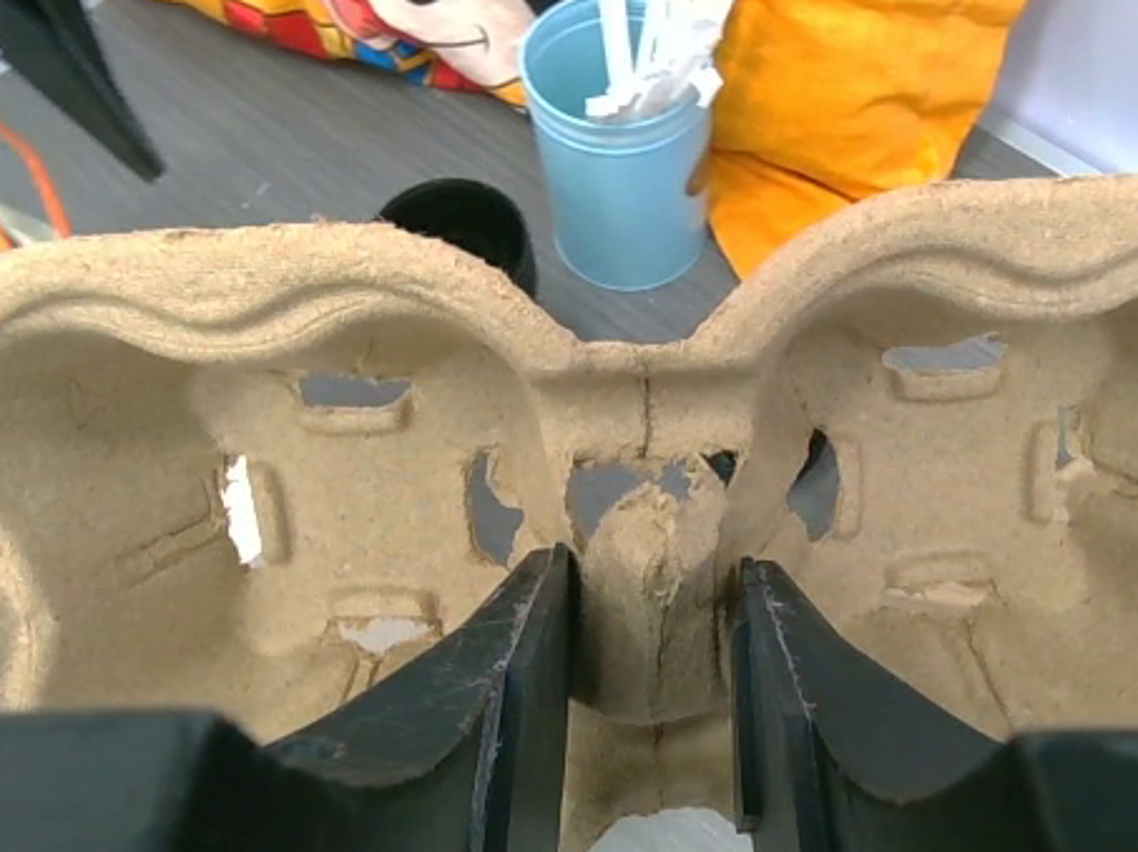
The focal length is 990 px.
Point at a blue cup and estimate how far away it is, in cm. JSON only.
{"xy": [629, 194], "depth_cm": 57.3}
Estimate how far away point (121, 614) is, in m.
0.155
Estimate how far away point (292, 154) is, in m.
0.710
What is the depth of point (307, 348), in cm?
13.3
